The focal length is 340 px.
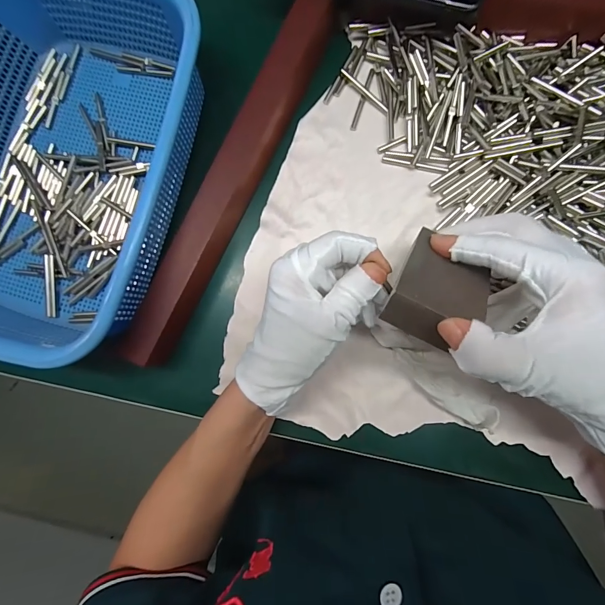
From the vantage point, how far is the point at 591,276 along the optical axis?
163 mm

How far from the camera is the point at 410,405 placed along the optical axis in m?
0.272

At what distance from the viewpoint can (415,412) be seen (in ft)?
0.888

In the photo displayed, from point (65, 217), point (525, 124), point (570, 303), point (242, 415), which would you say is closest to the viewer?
point (570, 303)

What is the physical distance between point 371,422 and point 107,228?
0.274 m

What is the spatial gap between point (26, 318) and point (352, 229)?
297 mm

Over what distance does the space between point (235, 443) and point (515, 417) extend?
0.208m

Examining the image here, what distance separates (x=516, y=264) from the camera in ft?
0.583

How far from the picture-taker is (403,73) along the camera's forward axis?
274 mm

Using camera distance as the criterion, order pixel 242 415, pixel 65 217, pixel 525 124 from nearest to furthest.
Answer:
pixel 242 415 < pixel 525 124 < pixel 65 217

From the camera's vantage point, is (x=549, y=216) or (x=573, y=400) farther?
(x=549, y=216)

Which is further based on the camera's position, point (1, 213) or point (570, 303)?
point (1, 213)

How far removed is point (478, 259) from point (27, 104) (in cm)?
40.4

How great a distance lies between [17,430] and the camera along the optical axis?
1.296 m

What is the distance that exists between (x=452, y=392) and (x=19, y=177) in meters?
0.412

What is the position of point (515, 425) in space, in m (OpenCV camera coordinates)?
(0.160, 0.092, 0.263)

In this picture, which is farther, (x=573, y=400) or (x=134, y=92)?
(x=134, y=92)

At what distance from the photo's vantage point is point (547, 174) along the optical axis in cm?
26.0

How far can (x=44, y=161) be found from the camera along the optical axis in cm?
30.2

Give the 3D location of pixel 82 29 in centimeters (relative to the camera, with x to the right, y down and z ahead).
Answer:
(-19.3, -23.9, 29.4)

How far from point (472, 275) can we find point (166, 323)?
0.693 ft

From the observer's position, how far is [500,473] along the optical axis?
0.265 meters

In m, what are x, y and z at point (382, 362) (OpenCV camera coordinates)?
(0.064, 0.048, 0.276)
